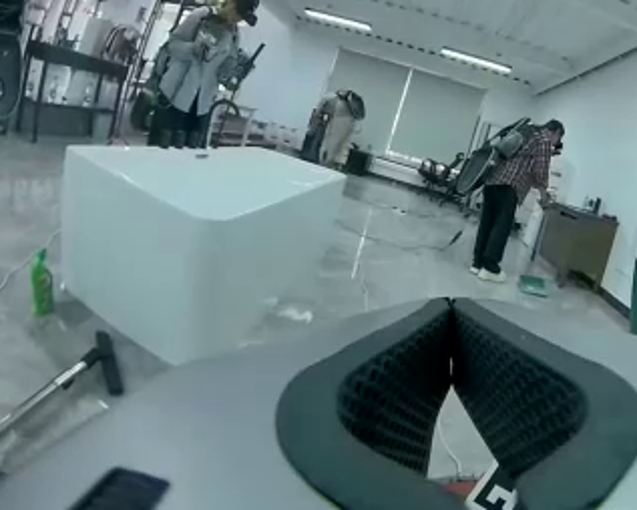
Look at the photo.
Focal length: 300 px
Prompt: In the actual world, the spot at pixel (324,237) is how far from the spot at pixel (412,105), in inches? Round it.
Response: I'd say 131 in.

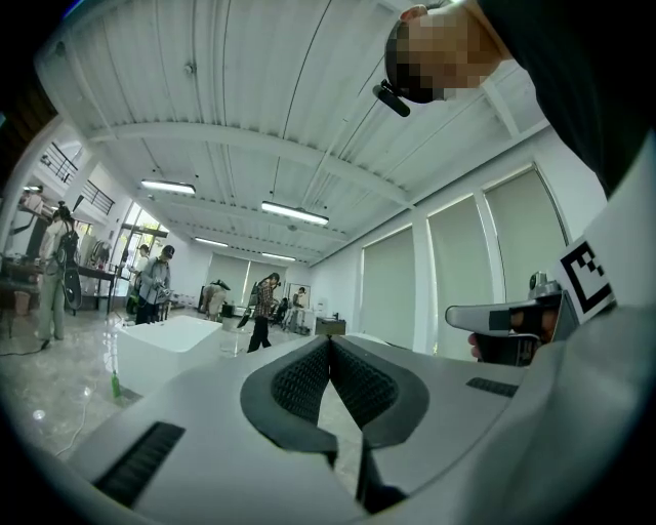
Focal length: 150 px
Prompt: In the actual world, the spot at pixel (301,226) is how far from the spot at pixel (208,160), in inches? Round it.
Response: I'd say 90 in.

